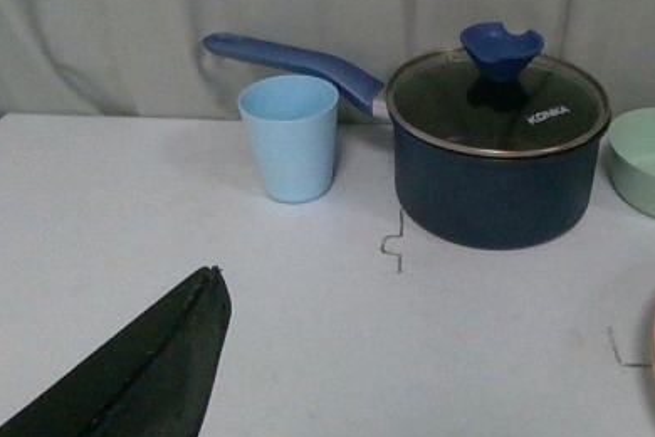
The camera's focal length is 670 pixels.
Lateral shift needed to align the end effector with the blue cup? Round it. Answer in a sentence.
The horizontal offset in the image from the tool tip to the blue cup is 10 centimeters to the left.
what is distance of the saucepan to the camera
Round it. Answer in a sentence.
The picture puts the saucepan at a depth of 45 centimeters.
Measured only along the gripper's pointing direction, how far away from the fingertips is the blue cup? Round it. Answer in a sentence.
For the fingertips to be even with the blue cup, the arm must advance 36 centimeters.
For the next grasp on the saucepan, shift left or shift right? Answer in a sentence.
In the photo, the saucepan is found to the right of the gripper.
